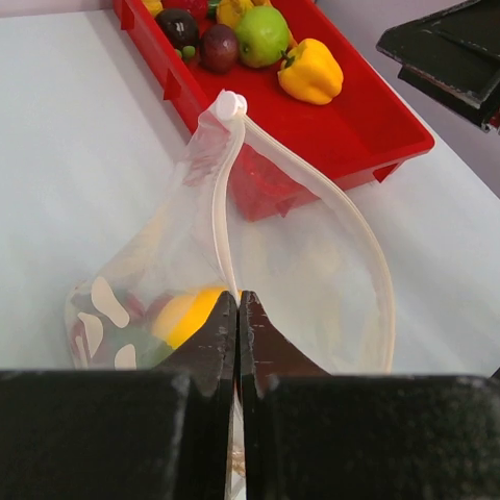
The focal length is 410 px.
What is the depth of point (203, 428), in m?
0.049
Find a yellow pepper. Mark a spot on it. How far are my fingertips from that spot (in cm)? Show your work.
Where the fingertips would meet: pixel (236, 297), depth: about 14.9 cm
Yellow pepper: pixel (310, 71), depth: about 57.1 cm
Ahead = object depth - fingertip depth = 57.1 - 14.9 = 42.2 cm
Right of the fingertips: about 10.0 cm
Down from the fingertips: about -26.9 cm
Distance = sqrt(ahead^2 + right^2 + down^2) = sqrt(42.2^2 + 10.0^2 + (-26.9)^2) = 51.0 cm
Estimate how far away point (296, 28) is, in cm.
66.6
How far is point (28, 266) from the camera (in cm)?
37.0
